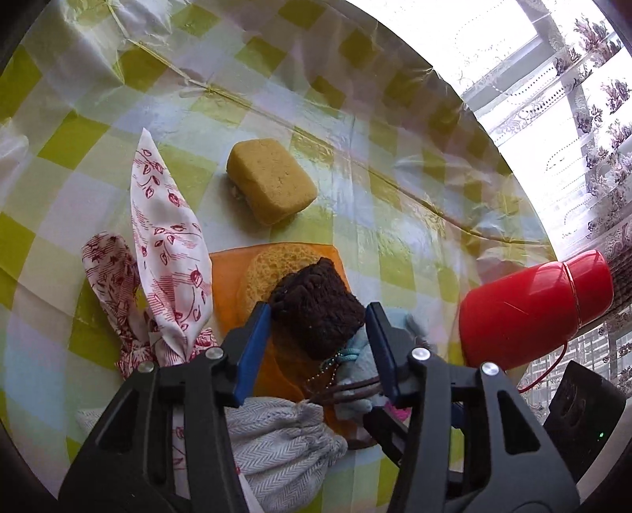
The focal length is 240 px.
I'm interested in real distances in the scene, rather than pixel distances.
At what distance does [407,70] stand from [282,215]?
1.198ft

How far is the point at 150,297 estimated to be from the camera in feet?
0.260

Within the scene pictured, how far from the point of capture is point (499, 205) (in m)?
0.417

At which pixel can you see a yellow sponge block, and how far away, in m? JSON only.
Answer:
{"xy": [272, 186], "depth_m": 0.159}

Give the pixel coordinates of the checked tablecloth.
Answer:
(78, 130)

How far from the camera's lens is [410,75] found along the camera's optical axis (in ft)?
1.056

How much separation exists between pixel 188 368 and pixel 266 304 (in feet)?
0.169

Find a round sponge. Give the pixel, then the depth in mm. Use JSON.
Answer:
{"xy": [272, 268], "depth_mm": 146}

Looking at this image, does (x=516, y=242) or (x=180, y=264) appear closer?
(x=180, y=264)

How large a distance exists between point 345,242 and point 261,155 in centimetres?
10.6

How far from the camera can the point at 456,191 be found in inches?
15.67

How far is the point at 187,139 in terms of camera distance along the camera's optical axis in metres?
0.169

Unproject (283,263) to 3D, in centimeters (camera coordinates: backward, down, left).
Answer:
(-15.1, 1.1, 2.3)

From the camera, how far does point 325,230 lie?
0.210 metres

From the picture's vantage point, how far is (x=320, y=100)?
298mm

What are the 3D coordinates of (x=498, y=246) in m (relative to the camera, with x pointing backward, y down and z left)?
(-0.387, 0.000, -0.355)

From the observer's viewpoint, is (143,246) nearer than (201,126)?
Yes

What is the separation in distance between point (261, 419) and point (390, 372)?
0.058 m

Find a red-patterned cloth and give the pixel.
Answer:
(169, 253)

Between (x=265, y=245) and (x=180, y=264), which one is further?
(x=265, y=245)

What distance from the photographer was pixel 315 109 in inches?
11.37

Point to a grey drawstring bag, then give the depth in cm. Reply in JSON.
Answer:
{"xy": [276, 446], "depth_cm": 7.6}
